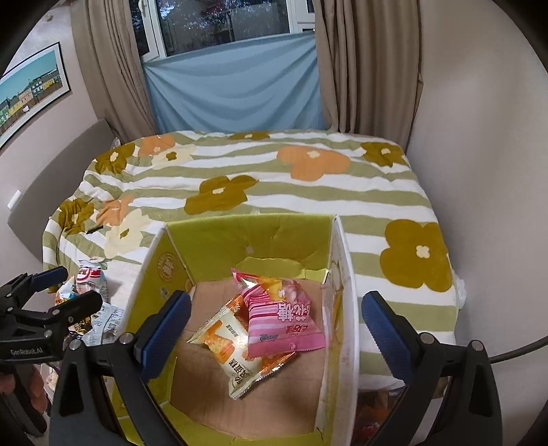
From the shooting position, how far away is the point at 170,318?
84mm

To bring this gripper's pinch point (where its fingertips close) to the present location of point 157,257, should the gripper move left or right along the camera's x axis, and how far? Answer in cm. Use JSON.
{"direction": "left", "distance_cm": 16.8}

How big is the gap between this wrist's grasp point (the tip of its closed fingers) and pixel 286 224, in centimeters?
15.1

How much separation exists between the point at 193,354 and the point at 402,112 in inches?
54.34

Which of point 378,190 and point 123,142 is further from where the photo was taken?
point 123,142

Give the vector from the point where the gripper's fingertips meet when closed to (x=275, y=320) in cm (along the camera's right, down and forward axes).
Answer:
(-0.1, 5.6, 8.6)

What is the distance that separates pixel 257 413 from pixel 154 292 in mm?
220

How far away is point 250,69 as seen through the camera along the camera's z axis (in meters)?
1.013

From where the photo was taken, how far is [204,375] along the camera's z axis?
0.813 feet

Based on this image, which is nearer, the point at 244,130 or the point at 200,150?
the point at 200,150

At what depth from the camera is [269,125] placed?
1315 mm

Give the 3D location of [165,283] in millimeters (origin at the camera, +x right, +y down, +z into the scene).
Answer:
(-162, 72, 274)

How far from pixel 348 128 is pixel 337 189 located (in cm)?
64.4

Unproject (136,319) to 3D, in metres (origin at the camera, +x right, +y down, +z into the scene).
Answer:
(-0.175, 0.107, 0.207)

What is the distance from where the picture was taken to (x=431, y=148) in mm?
757

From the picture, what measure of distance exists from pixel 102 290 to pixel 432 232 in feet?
3.024

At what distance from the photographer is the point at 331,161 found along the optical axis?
0.793 meters

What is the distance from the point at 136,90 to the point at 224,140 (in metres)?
0.846

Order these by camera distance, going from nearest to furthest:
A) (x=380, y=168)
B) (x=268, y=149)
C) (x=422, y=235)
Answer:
1. (x=422, y=235)
2. (x=380, y=168)
3. (x=268, y=149)

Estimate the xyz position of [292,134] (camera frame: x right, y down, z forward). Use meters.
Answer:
(0.093, -0.543, 1.050)

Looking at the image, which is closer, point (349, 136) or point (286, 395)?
point (286, 395)

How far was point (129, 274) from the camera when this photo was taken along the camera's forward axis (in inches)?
15.08

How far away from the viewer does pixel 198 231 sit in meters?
0.286

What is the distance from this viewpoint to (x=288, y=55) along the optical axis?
911 millimetres

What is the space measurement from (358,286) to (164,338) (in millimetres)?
514

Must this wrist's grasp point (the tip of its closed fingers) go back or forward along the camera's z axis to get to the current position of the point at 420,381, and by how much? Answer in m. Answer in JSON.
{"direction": "back", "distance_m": 0.086}

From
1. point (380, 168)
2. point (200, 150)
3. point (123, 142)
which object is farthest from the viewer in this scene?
point (123, 142)
